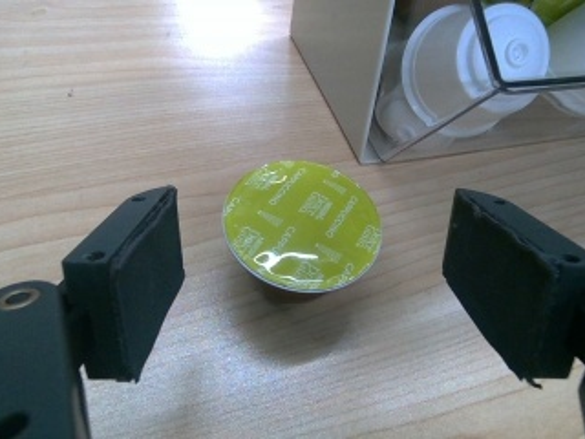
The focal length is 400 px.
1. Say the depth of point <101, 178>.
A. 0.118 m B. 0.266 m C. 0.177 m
C
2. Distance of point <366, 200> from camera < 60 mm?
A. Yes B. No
B
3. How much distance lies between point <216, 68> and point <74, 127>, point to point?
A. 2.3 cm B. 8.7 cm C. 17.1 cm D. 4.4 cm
B
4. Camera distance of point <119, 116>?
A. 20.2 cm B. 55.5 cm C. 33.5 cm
A
